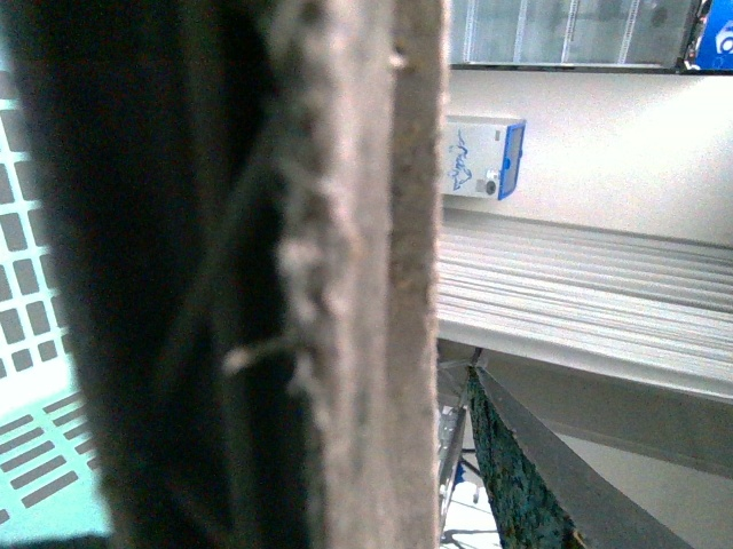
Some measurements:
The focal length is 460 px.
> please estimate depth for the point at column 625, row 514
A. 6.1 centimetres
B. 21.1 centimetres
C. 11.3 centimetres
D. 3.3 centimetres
A.
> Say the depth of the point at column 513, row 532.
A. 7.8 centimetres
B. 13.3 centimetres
A.
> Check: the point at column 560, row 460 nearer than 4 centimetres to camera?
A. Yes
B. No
B.
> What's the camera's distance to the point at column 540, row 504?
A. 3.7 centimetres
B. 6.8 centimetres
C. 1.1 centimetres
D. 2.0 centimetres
B.
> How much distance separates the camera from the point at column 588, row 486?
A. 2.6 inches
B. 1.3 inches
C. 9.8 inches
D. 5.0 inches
A.
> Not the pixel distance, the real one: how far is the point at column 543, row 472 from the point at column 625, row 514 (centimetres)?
1.1 centimetres
